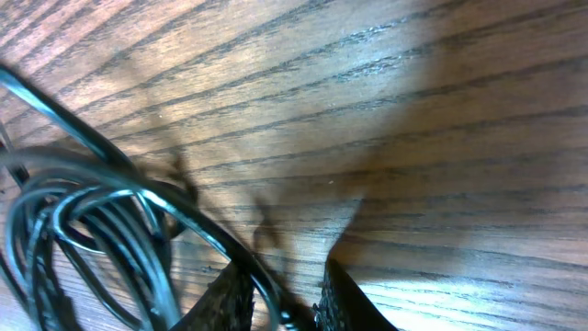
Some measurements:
| measured depth of the point at <473, 95> | 61 millimetres |
| the point at <407, 185> depth (from camera) | 75 millimetres |
| the point at <424, 240> depth | 80 millimetres |
| viewer distance to the point at <240, 215> | 102 millimetres |
| the point at <356, 261> depth estimate | 92 millimetres |
| depth order the point at <453, 85> vs the point at <187, 203> - farther | the point at <187, 203> |
